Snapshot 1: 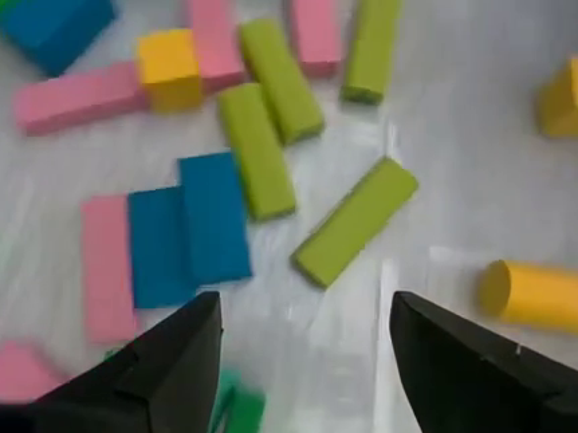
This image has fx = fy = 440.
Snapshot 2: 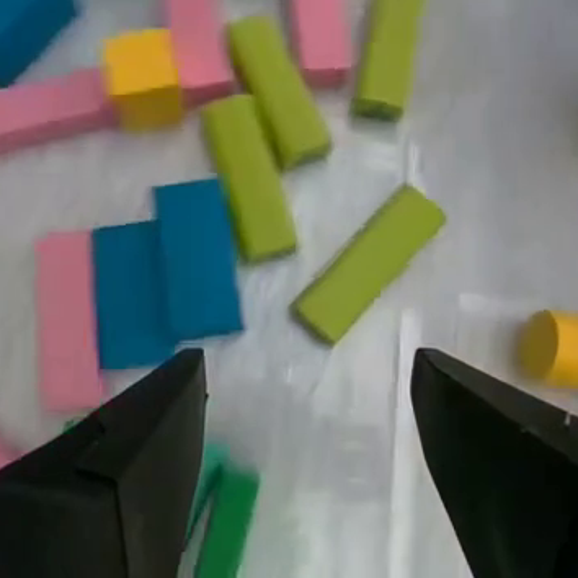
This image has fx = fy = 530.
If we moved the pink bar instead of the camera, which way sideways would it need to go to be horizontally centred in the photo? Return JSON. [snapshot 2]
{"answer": "right"}

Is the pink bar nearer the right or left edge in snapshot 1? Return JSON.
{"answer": "left"}

